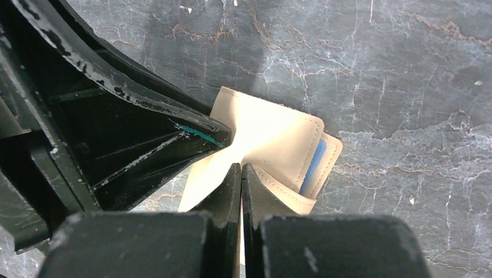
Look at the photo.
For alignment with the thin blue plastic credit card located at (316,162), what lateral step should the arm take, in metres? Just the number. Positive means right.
0.046

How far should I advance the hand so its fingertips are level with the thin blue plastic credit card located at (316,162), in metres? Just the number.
0.005

